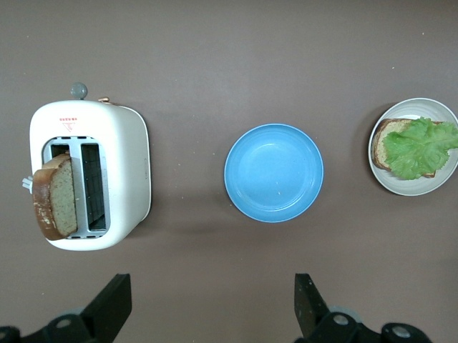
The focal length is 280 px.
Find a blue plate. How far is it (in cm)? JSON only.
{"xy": [274, 168], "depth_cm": 56.6}
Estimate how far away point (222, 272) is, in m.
0.600
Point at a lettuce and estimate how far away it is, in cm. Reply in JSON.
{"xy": [417, 150], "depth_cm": 54.2}
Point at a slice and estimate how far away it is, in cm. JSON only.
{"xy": [53, 194], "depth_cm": 34.6}
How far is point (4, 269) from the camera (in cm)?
57.4
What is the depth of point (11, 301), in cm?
58.5
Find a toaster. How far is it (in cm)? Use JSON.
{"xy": [102, 133], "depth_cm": 38.9}
